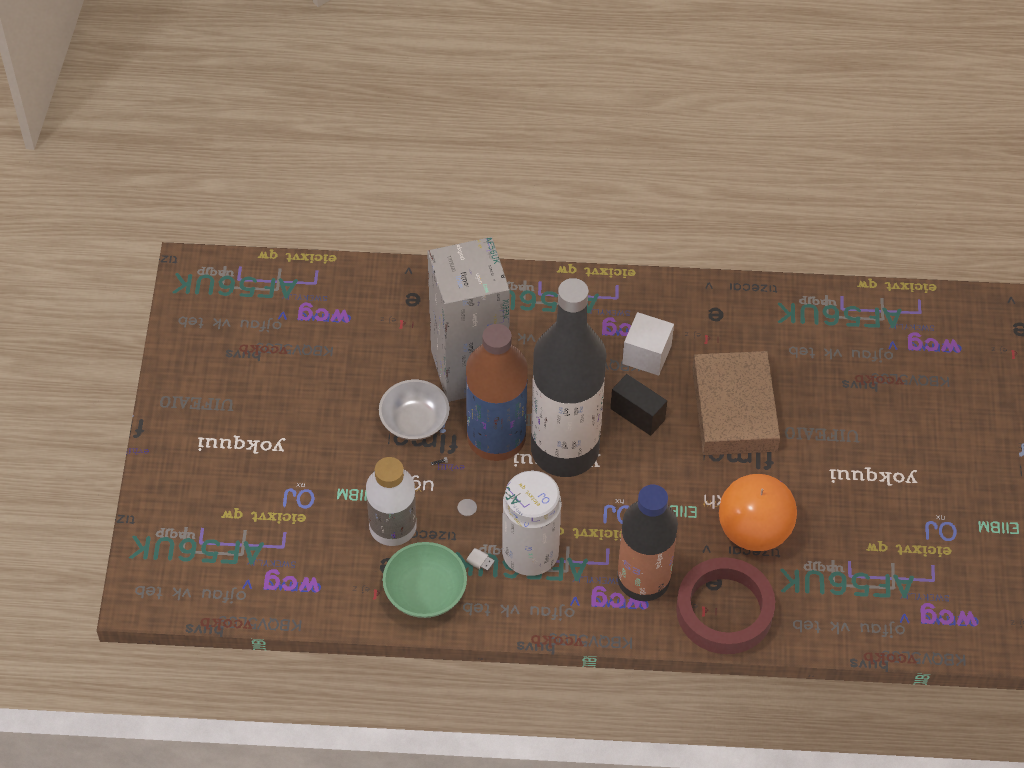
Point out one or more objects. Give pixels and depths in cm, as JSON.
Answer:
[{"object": "block", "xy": [638, 404], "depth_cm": 256.7}, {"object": "plug", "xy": [480, 560], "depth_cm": 249.7}]

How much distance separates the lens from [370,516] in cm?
248.7

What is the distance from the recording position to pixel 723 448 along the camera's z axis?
8.434 ft

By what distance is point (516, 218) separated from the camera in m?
3.644

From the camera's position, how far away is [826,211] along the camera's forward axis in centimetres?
365.7

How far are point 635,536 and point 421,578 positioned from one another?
0.253 m

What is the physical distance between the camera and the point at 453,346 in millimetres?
2526

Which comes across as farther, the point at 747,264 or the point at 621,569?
the point at 747,264

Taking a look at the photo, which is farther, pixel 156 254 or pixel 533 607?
pixel 156 254

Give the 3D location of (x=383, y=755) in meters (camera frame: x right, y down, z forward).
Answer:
(-0.102, 0.294, 1.842)

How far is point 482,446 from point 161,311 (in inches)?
16.52

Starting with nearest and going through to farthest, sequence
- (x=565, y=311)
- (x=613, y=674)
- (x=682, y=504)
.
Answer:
(x=565, y=311), (x=682, y=504), (x=613, y=674)

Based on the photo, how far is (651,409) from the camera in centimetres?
256.4

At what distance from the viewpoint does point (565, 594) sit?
8.152 ft

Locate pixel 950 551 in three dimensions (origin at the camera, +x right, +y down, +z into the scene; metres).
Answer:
(0.474, 0.181, 2.517)

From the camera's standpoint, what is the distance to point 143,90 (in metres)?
3.779

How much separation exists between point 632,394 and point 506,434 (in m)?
0.152

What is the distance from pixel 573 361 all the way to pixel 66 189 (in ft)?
4.965
